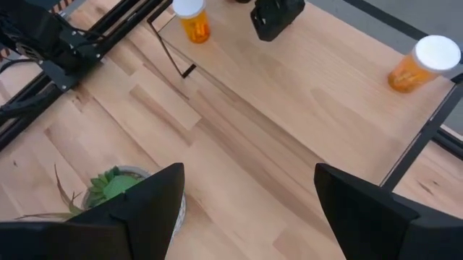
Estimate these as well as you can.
1. Figure out whether the orange bottle at (435, 57) lies left or right of the hand.
right
2. Looking at the wrist camera feed, what's the up/down separation between the orange bottle at (435, 57) and the gripper's pointing line (m)? Digits only. Use signs: + is down.
-0.042
3. Would the orange bottle at (435, 57) remain out ahead of the end effector after it moves 0.09 meters forward?
Yes.
